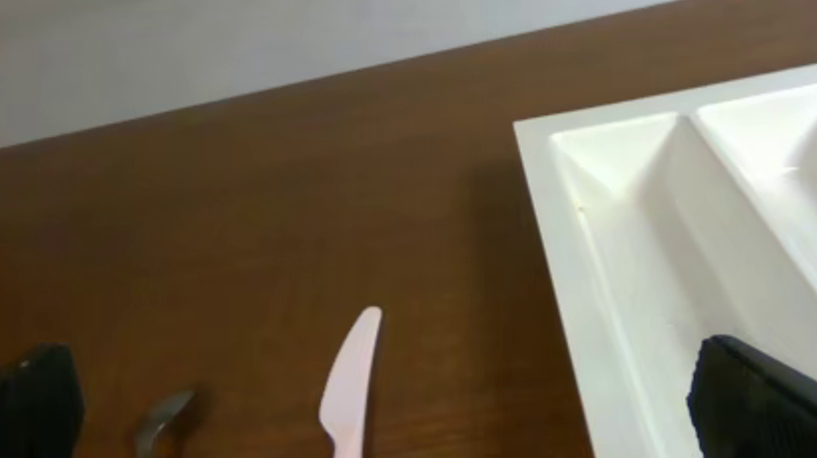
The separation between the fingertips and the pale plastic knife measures 21.4 centimetres.
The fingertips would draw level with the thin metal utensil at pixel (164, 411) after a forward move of 15.0 centimetres.
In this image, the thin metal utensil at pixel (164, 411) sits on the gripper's left.
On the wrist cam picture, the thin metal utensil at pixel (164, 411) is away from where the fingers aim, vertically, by 17.9 centimetres down.
